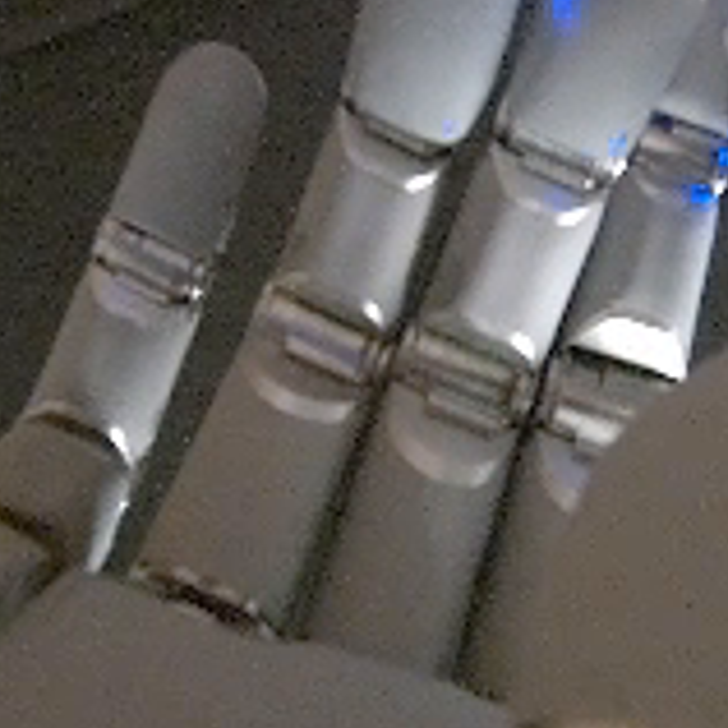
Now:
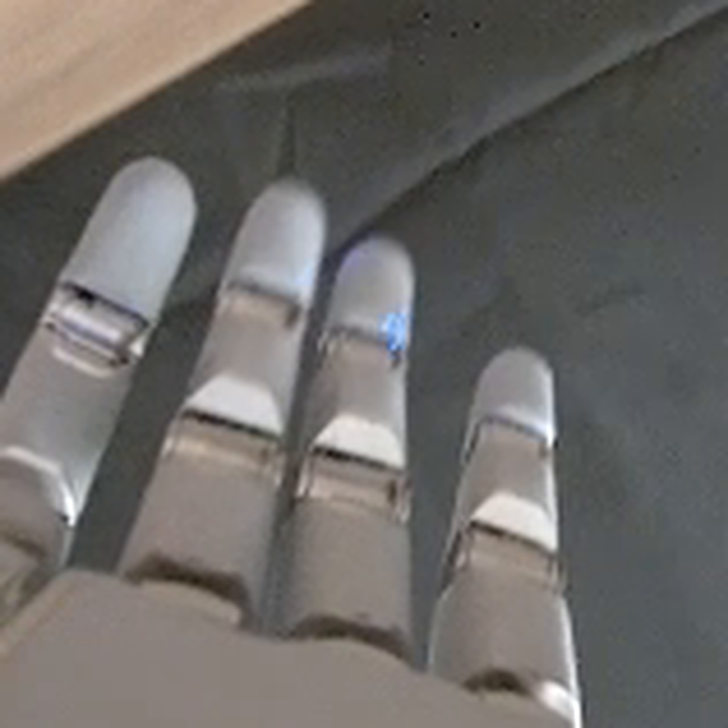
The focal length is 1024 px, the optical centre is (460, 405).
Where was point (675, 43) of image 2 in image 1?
out of view
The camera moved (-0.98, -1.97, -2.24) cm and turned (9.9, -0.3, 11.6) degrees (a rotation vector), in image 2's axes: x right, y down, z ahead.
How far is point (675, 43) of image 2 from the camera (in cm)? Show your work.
Match in image 1: out of view, so can't triangulate
Estimated depth ≈ 46.6 cm
